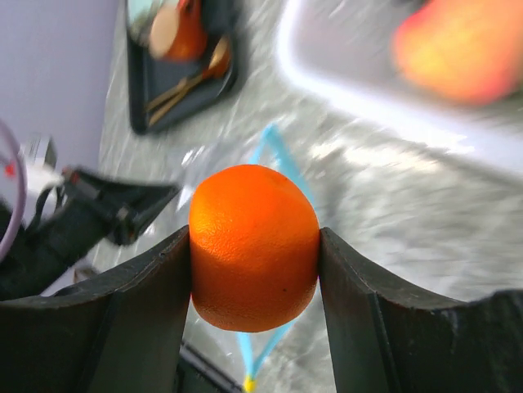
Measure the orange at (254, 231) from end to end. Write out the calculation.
Actual span ≈ 7.0 cm
Edges: (254, 164), (254, 332)
Span in pixels = 332 − 164 = 168 px
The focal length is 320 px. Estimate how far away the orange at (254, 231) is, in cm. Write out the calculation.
Depth = focal length × actual span ÷ span in pixels = 320 × 7.0 ÷ 168 = 13.3 cm
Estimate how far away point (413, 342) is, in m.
0.054
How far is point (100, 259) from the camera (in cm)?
62.2
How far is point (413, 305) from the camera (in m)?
0.061
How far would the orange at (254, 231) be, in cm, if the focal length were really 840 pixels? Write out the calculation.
Depth = focal length × actual span ÷ span in pixels = 840 × 7.0 ÷ 168 = 35.0 cm
